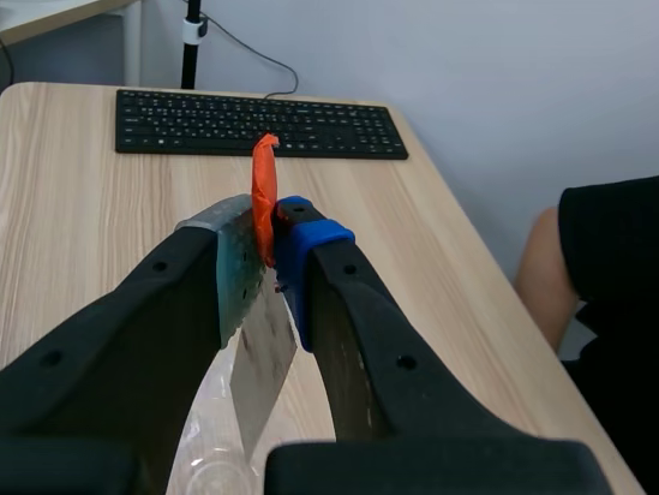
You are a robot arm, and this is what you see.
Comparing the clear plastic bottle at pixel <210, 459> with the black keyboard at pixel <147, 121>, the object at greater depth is the black keyboard.
